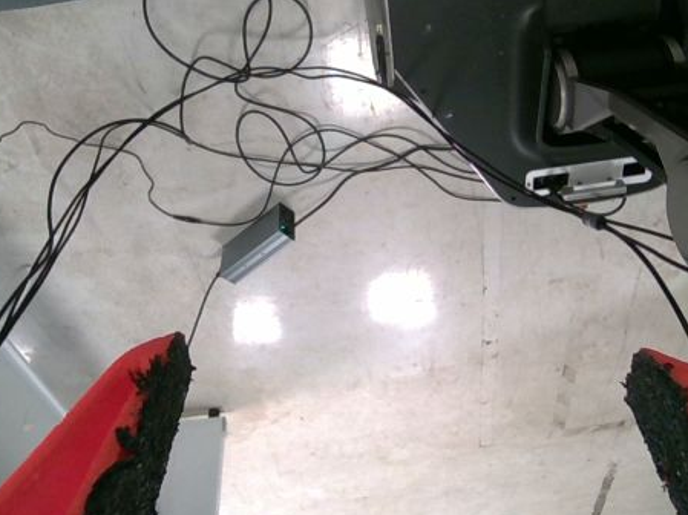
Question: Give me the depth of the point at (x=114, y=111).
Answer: About 122cm

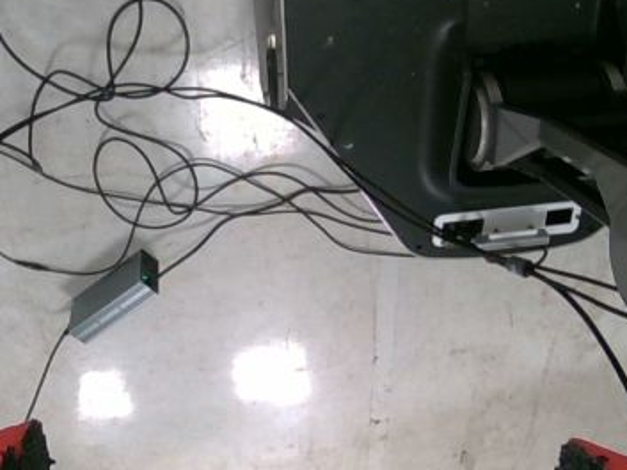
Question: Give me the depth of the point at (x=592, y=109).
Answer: About 80cm

